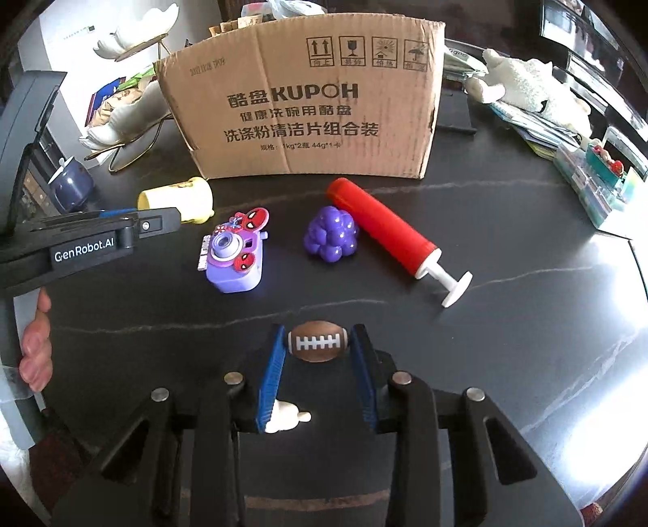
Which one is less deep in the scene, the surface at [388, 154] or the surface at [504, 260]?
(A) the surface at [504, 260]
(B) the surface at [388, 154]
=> (A)
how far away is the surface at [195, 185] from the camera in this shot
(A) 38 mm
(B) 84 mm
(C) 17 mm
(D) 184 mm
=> (D)
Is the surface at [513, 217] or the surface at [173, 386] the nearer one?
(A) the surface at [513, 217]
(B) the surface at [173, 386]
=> (B)
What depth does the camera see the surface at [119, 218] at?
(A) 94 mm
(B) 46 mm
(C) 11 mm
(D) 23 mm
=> (A)
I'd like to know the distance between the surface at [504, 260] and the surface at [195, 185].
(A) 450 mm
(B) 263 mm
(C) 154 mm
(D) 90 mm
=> (B)
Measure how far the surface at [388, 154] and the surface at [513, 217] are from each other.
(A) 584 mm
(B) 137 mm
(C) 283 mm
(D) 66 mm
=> (B)
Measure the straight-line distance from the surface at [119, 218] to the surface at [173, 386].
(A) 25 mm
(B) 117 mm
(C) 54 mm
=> (B)
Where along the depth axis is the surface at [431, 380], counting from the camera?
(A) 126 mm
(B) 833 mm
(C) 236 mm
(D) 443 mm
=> (A)
